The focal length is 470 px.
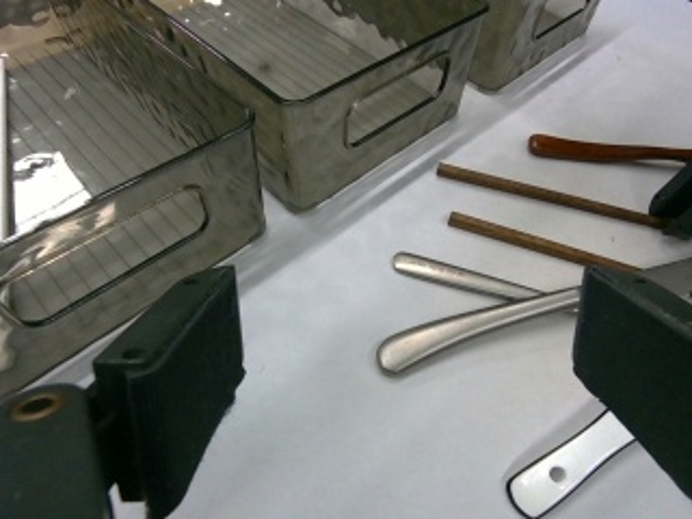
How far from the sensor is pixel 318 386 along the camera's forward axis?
213 mm

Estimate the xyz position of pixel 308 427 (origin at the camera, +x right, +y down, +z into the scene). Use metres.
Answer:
(-0.016, 0.072, 0.203)

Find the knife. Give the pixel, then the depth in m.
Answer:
(517, 314), 0.229 m

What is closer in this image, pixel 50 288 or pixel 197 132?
pixel 50 288

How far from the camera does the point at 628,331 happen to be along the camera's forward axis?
81 mm

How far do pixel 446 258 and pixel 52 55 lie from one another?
0.319 meters

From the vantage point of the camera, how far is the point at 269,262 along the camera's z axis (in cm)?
25.2

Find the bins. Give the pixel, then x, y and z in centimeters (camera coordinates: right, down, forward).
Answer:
[109,204], at (-8.6, -2.0, 17.6)

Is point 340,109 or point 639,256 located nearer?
point 340,109

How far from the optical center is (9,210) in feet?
0.863

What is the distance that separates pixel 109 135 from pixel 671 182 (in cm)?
34.6

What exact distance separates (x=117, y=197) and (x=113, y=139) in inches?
5.76

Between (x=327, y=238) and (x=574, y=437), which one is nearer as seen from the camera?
(x=574, y=437)

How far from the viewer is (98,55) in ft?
1.074

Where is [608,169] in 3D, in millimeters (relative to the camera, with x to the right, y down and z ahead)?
(176, -60, 303)

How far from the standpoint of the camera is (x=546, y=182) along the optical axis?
0.965ft

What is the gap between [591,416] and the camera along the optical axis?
0.680 ft

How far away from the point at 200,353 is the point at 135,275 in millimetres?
146

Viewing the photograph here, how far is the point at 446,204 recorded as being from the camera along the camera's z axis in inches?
11.02
